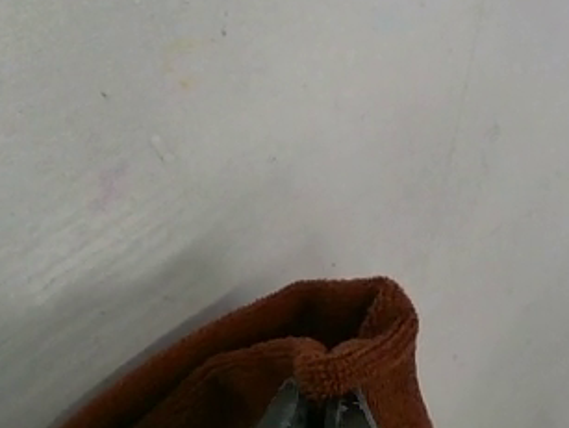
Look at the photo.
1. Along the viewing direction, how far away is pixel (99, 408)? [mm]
About 159 mm from the camera.
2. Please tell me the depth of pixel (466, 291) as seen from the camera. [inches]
Looks like 9.7 in.
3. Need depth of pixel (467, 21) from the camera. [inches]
Roughly 9.5 in from the viewpoint.
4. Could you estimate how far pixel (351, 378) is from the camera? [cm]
Maybe 13.2 cm.
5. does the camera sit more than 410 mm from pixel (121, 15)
nope
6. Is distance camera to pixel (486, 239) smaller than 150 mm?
nope
